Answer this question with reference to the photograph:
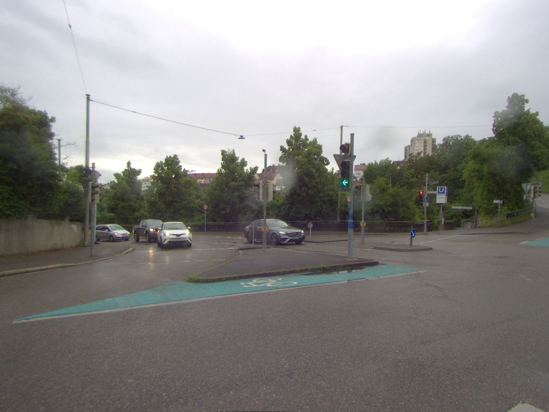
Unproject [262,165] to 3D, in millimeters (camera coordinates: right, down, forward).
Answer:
(-568, -1771, 15341)

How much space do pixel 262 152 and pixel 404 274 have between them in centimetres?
860

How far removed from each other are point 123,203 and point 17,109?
36.7 meters

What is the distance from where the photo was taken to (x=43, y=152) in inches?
539

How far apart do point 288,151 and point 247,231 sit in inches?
696

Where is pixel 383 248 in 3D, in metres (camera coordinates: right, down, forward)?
(4.77, 1.79, 15.11)

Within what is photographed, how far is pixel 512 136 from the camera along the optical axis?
32.6 m

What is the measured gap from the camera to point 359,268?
9.51 meters

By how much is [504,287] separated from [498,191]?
28.4 meters

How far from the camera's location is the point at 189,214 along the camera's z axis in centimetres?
4348

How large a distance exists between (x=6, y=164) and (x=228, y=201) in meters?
27.4

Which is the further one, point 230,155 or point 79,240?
point 230,155

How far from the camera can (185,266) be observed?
10168mm

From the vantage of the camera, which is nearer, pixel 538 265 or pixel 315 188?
pixel 538 265

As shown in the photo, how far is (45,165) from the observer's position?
14.4 metres

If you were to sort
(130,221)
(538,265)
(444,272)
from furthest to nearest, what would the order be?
(130,221) > (538,265) > (444,272)

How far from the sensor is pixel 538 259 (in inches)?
447

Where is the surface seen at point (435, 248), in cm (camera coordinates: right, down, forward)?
(672, 171, 1448)

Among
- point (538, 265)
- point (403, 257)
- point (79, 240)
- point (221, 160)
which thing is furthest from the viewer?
point (221, 160)

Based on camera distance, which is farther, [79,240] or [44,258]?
[79,240]

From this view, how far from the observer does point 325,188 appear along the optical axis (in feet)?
105

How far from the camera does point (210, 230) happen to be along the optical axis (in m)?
36.7

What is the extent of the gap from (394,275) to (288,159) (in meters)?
26.8
